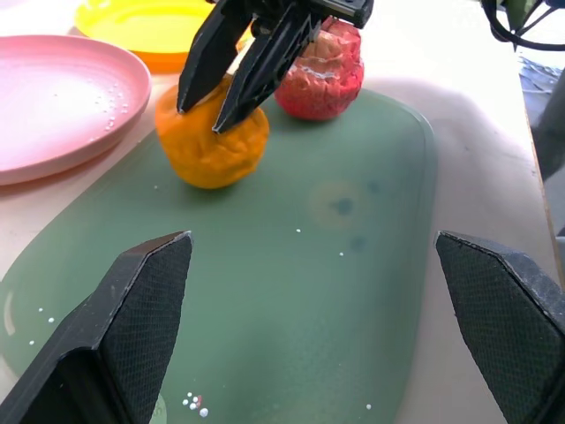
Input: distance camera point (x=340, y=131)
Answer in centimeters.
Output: about 29.1 cm
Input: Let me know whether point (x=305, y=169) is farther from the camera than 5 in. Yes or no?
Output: yes
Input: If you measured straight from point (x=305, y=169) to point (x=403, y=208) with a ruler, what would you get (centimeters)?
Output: about 7.4 cm
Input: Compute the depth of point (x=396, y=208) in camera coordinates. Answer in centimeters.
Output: about 23.4 cm
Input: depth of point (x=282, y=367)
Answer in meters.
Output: about 0.159 m
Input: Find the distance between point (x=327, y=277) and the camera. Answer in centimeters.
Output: about 19.3 cm
